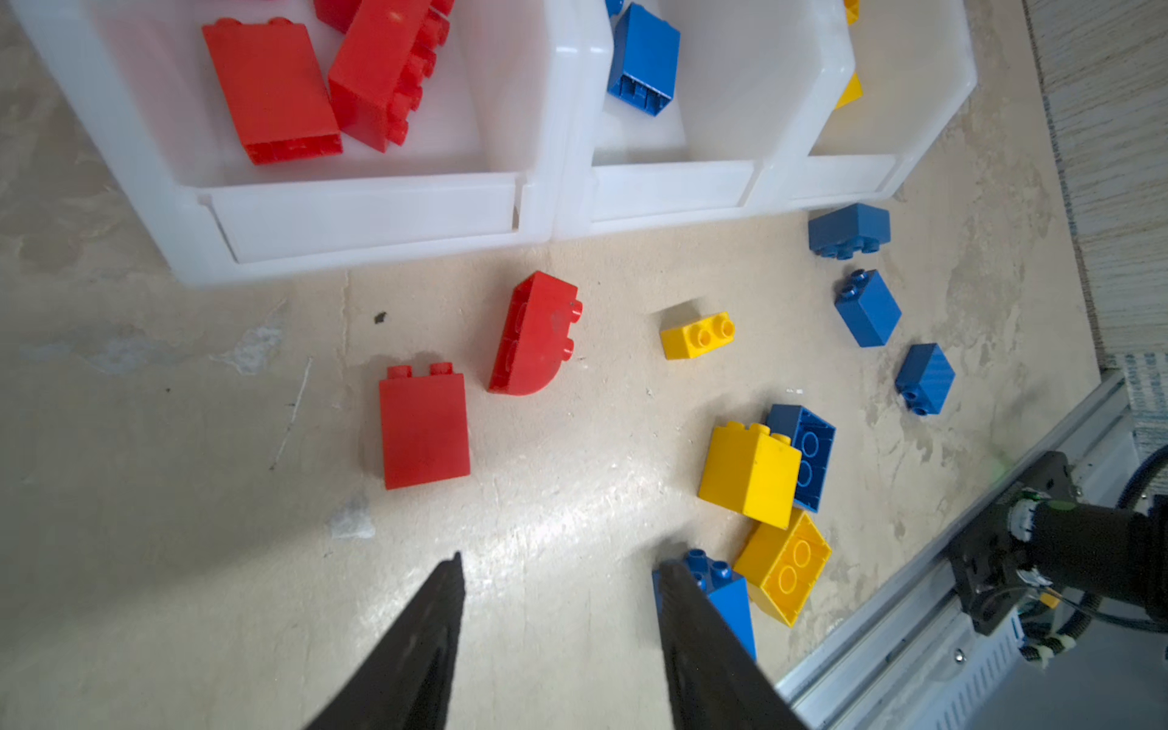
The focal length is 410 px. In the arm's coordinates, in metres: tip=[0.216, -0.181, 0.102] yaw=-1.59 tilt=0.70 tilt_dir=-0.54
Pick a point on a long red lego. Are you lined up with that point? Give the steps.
Long red lego: at (545, 310)
Going straight down, the gripper lands at: (479, 506)
Error right in the picture: about 0.018 m
Error up in the picture: about 0.075 m
Picture right, in the arm's axes = (cos(yaw), sin(yaw)) = (cos(-1.59), sin(-1.59)) = (-0.019, -1.000)
Picture up, in the arm's axes = (-sin(yaw), cos(yaw)) = (1.000, -0.019)
Move = error right * picture right + error up * picture up = 0.018 * (-0.019, -1.000) + 0.075 * (1.000, -0.019) = (0.075, -0.019) m
New position = tip + move = (0.216, -0.181) + (0.075, -0.019) = (0.291, -0.200) m
Distance to move = sqrt(0.075^2 + (-0.019)^2) = 0.077 m
Lined up (within 0.02 m)? 0.077 >= 0.02, so no
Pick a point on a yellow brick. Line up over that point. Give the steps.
Yellow brick: at (752, 462)
Going straight down, the gripper lands at: (479, 506)
Error right in the picture: about 0.127 m
Error up in the picture: about 0.013 m
Picture right, in the arm's axes = (cos(yaw), sin(yaw)) = (cos(-1.59), sin(-1.59)) = (-0.019, -1.000)
Picture up, in the arm's axes = (-sin(yaw), cos(yaw)) = (1.000, -0.019)
Move = error right * picture right + error up * picture up = 0.127 * (-0.019, -1.000) + 0.013 * (1.000, -0.019) = (0.011, -0.127) m
New position = tip + move = (0.216, -0.181) + (0.011, -0.127) = (0.227, -0.308) m
Distance to move = sqrt(0.011^2 + (-0.127)^2) = 0.127 m
Already lined up (within 0.02 m)? 0.127 >= 0.02, so no
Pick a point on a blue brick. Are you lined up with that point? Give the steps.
Blue brick: at (865, 305)
Going straight down, the gripper lands at: (479, 506)
Error right in the picture: about 0.248 m
Error up in the picture: about 0.100 m
Picture right, in the arm's axes = (cos(yaw), sin(yaw)) = (cos(-1.59), sin(-1.59)) = (-0.019, -1.000)
Picture up, in the arm's axes = (-sin(yaw), cos(yaw)) = (1.000, -0.019)
Move = error right * picture right + error up * picture up = 0.248 * (-0.019, -1.000) + 0.100 * (1.000, -0.019) = (0.095, -0.250) m
New position = tip + move = (0.216, -0.181) + (0.095, -0.250) = (0.311, -0.431) m
Distance to move = sqrt(0.095^2 + (-0.250)^2) = 0.267 m
Lined up (within 0.02 m)? 0.267 >= 0.02, so no
